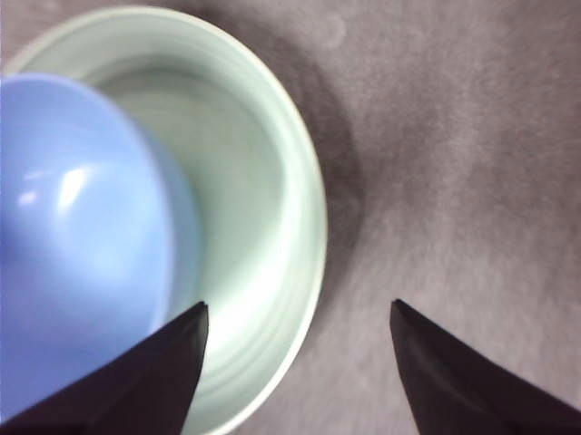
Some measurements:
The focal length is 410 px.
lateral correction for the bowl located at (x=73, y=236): left
